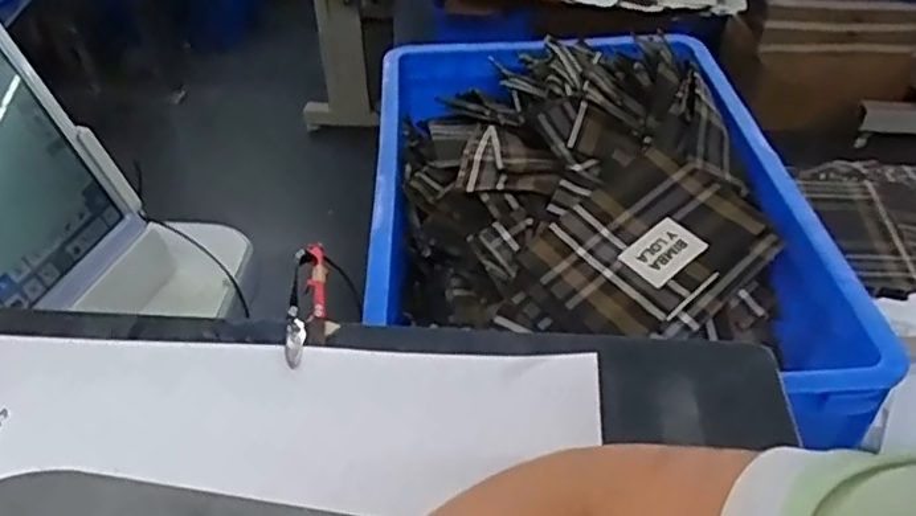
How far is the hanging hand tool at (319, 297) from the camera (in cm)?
44.4
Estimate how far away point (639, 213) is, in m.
0.591
